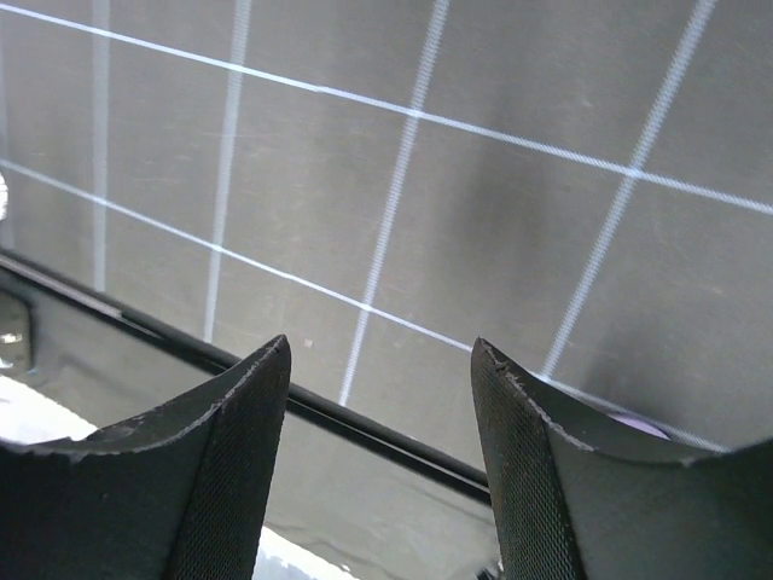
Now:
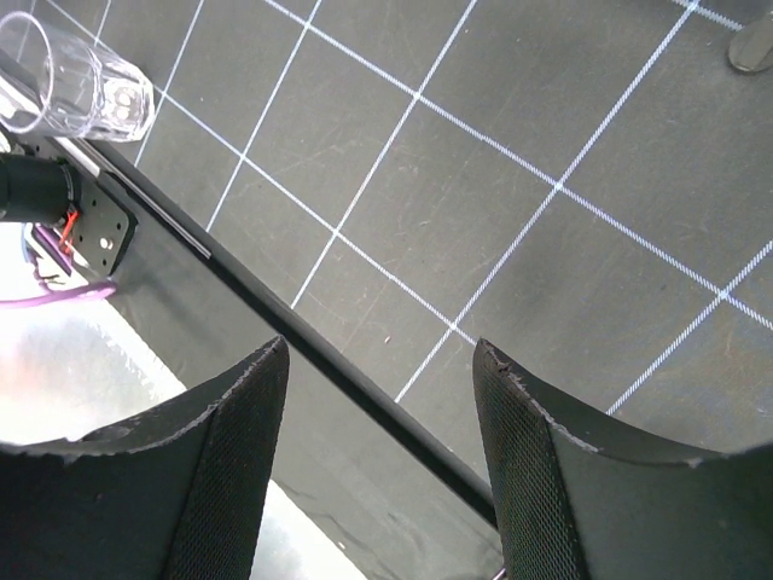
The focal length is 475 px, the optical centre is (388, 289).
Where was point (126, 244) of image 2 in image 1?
[33, 331]
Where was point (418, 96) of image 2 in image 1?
[235, 67]
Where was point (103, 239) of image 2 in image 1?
[8, 335]
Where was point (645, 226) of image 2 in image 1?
[522, 125]
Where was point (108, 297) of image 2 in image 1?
[39, 390]
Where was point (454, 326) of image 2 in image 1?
[369, 307]
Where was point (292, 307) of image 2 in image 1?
[209, 341]
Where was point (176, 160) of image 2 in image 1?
[44, 227]
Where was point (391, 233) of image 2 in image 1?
[270, 229]
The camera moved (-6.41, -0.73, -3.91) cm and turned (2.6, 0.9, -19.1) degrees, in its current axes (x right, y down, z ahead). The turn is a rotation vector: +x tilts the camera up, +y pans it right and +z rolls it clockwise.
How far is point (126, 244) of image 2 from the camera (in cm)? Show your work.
Match in image 1: (33, 331)
Lens distortion: small
Without the rotation = (33, 331) rotated by (-2.6, -0.9, 19.1) degrees = (24, 232)
Shift in x = 24 − 126 = -102 px
Pixels from centre = 24 − 388 = -364 px
Depth = (focal length × move right − pixels from centre × move ahead) / shift = (475 × (-6.41) − (-364) × (-3.91)) / (-102) = (-3044.75 − 1423.24) / (-102) = -4467.99 / (-102) = 43.8 cm
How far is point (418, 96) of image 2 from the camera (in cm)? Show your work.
Match in image 1: (235, 67)
Lens distortion: small
Without the rotation = (235, 67) rotated by (-2.6, -0.9, 19.1) degrees = (307, 54)
Shift in x = 307 − 418 = -111 px
Pixels from centre = 307 − 388 = -81 px
Depth = (focal length × move right − pixels from centre × move ahead) / shift = (475 × (-6.41) − (-81) × (-3.91)) / (-111) = (-3044.75 − 316.71) / (-111) = -3361.46 / (-111) = 30.3 cm
